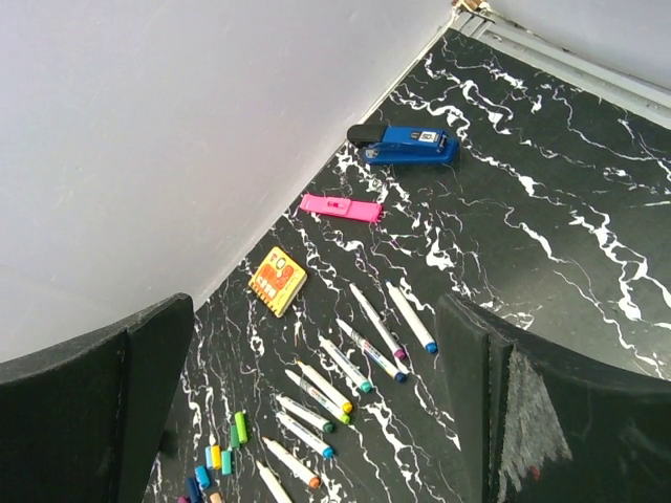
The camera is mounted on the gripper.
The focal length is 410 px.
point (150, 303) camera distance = 0.771 m
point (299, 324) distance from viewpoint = 0.594 m
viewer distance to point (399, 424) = 0.438 m
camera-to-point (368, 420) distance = 0.464 m
